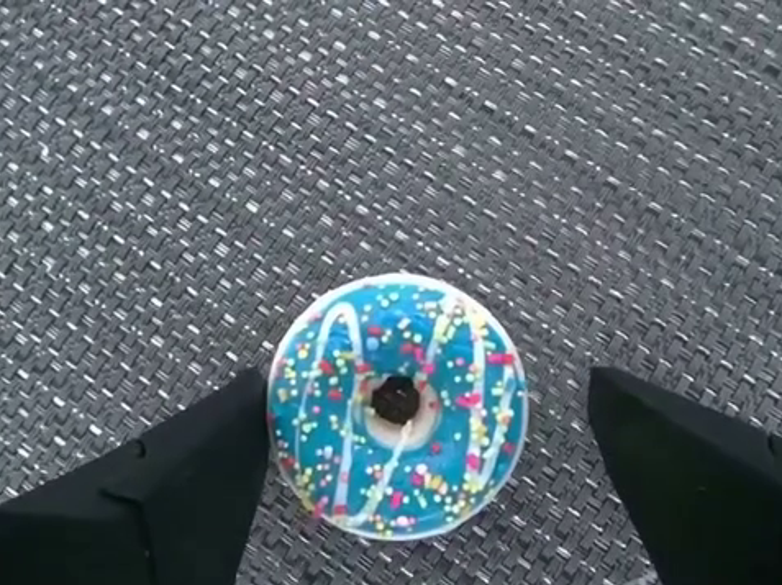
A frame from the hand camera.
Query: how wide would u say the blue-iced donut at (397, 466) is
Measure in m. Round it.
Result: Around 0.04 m.
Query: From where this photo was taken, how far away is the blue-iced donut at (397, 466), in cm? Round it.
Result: Around 9 cm.
